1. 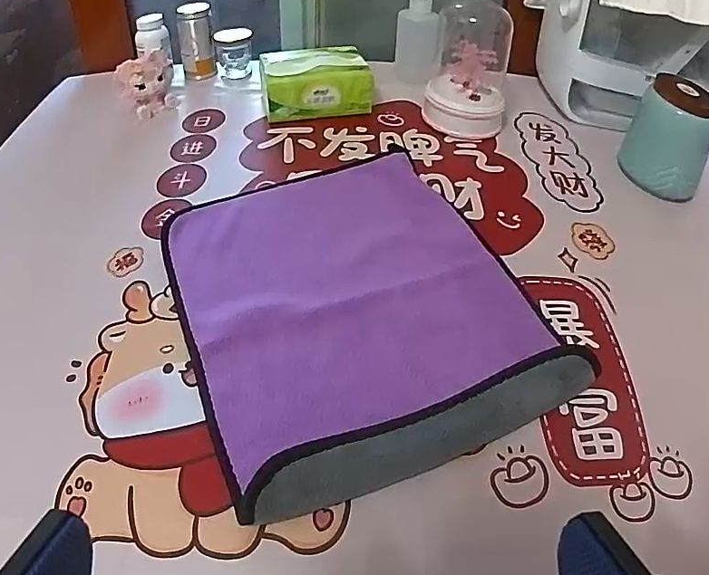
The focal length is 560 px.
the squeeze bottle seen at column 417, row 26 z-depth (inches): 28
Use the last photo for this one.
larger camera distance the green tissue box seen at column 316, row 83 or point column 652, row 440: green tissue box seen at column 316, row 83
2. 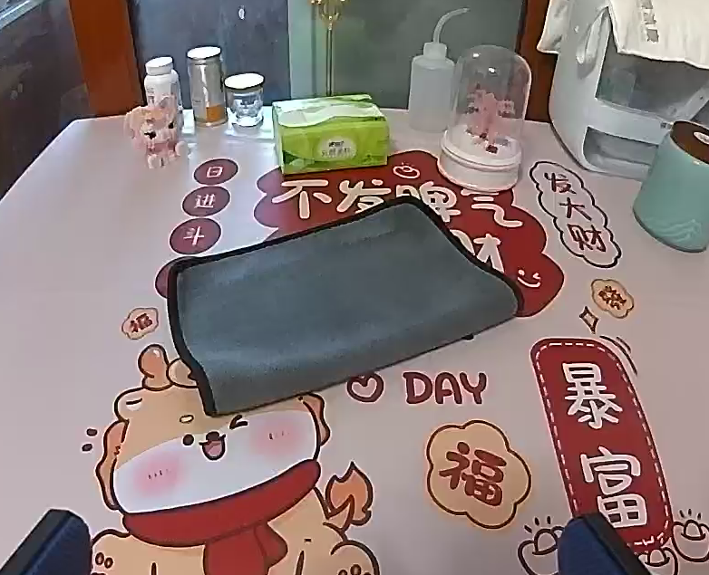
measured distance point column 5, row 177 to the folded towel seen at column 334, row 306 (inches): 34
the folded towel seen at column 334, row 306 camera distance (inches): 19
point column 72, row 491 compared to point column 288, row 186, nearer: point column 72, row 491
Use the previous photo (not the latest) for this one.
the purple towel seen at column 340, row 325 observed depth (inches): 18
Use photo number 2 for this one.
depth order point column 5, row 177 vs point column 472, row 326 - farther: point column 5, row 177
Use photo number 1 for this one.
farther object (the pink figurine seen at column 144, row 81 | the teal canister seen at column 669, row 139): pink figurine
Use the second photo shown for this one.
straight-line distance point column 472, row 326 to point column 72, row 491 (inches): 14
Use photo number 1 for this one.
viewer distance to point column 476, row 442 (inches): 15
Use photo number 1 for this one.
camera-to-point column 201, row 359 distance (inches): 17
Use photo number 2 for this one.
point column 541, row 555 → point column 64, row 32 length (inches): 39
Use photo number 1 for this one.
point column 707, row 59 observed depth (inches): 25
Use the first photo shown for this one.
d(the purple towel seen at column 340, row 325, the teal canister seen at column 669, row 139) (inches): 18
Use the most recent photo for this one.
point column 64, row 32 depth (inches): 31
